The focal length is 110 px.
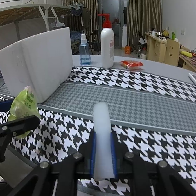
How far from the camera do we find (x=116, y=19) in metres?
3.053

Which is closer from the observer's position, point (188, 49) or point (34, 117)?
point (34, 117)

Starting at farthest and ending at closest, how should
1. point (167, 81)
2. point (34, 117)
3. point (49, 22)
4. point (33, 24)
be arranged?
point (33, 24)
point (49, 22)
point (167, 81)
point (34, 117)

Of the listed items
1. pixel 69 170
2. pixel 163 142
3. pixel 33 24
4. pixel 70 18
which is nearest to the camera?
pixel 69 170

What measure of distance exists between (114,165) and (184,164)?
0.145 m

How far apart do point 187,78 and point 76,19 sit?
4.063 m

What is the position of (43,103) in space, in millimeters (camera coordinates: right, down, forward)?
(-137, 12, 252)

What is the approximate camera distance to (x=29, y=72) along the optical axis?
193 millimetres

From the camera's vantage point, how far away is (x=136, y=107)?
0.224m

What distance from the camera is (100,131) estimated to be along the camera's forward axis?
12.3 cm

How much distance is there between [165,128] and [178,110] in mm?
74

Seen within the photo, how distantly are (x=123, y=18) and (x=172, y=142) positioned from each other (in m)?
4.015

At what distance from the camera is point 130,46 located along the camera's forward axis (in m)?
3.277

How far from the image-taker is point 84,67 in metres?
0.405

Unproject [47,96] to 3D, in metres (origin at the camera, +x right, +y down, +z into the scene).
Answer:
(-0.128, -0.006, 0.262)

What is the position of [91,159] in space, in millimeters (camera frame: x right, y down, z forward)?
(-5, 46, 74)

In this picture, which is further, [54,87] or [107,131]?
[54,87]

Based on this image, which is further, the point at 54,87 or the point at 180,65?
the point at 180,65

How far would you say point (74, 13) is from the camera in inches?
88.78

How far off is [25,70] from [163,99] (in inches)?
12.75

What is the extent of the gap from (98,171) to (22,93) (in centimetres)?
13.3

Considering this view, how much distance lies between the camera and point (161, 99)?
9.49 inches

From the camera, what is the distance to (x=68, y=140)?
0.170m
